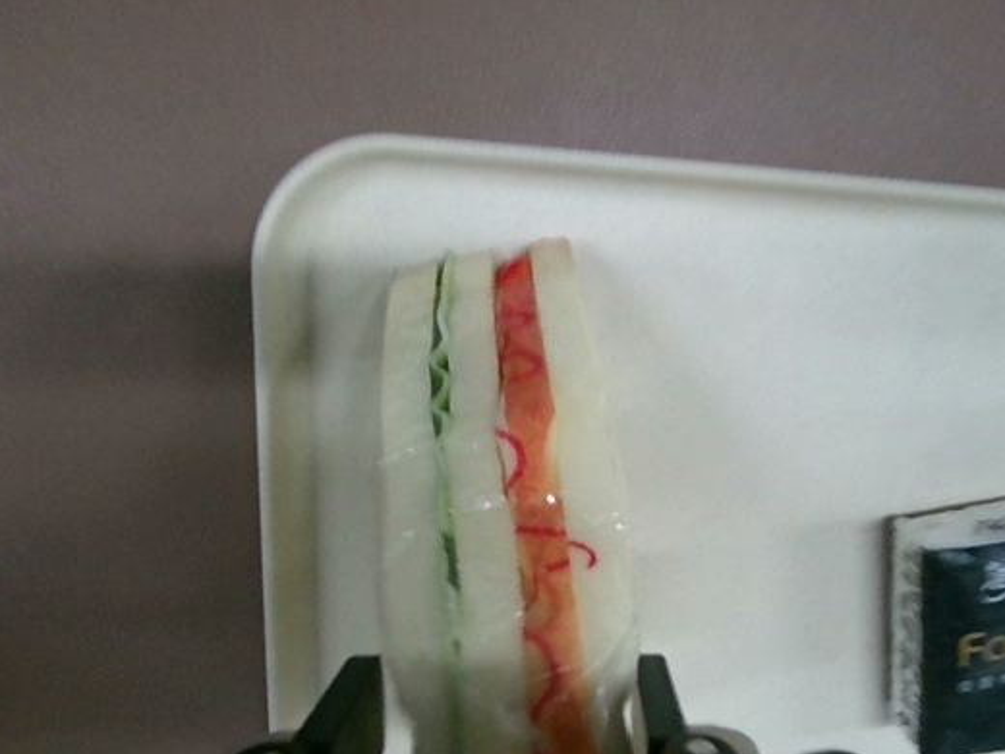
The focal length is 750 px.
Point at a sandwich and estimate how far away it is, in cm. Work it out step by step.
Position in the image: (503, 563)
Edge pixels: (380, 553), (630, 542)
Span in pixels = √((630 − 380)² + (553 − 542)²) = 250 px
Real span ≈ 4.4 cm
Depth = focal length × real span ÷ span in pixels = 750 × 4.4 ÷ 250 = 13.2 cm
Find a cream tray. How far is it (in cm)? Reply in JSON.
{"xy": [797, 350], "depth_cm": 22.4}
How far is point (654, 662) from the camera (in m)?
0.141
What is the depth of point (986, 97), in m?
0.217
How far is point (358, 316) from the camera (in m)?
0.203
